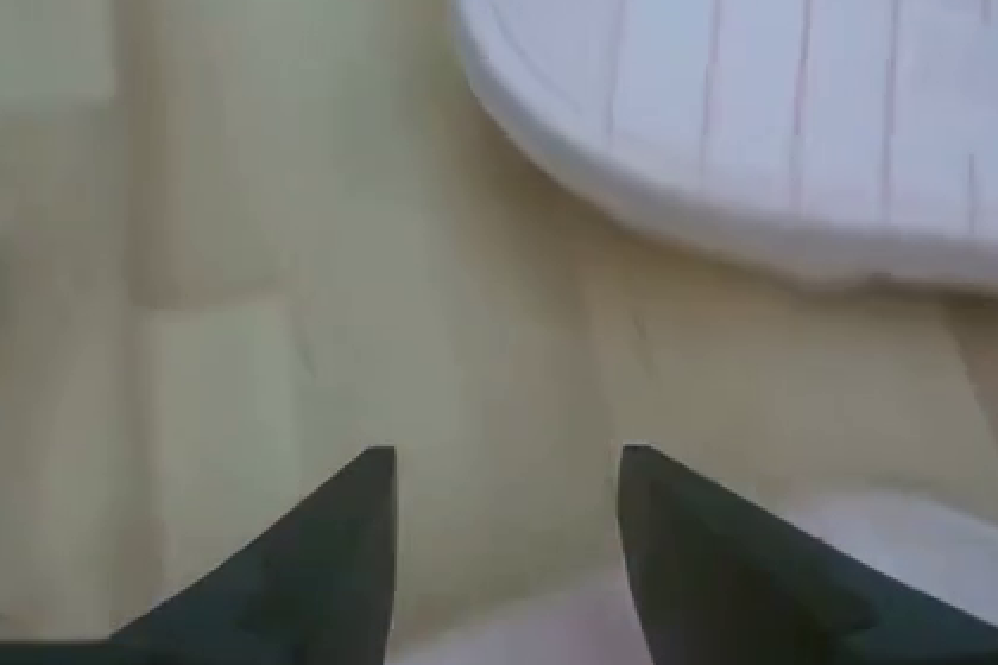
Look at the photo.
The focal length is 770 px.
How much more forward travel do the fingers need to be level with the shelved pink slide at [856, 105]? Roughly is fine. 99mm
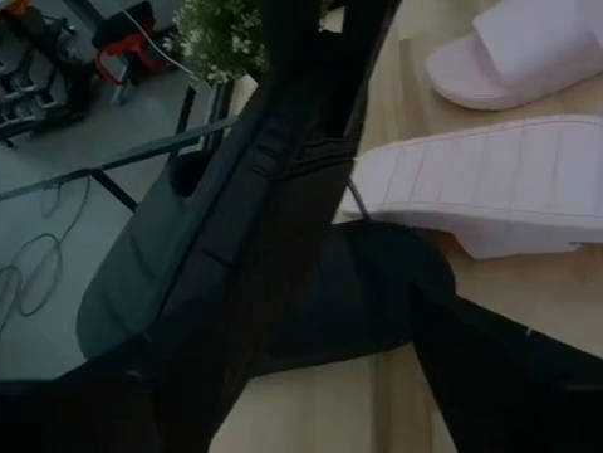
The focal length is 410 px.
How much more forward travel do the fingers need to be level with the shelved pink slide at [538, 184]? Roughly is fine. 174mm
